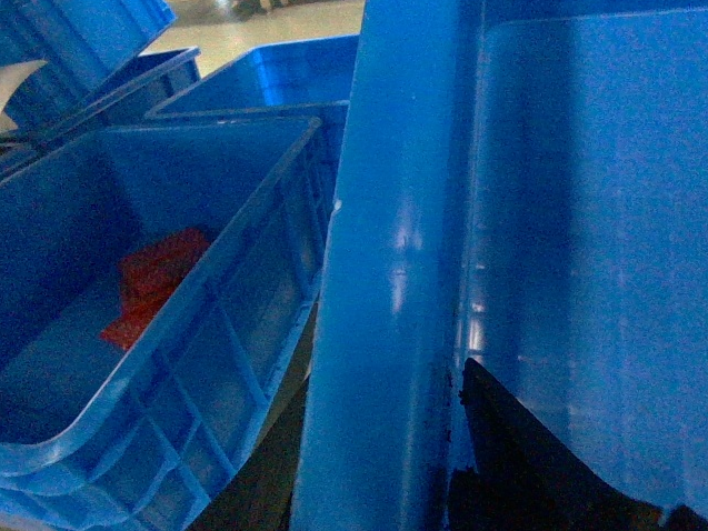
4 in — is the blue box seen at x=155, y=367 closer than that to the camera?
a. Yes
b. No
b
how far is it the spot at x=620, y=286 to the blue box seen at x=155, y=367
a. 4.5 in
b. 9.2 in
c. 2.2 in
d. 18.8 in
b
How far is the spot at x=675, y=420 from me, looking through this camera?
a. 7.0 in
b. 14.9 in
a
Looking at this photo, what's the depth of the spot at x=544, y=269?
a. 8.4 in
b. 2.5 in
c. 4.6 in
a
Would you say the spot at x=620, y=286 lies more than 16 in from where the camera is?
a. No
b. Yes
a
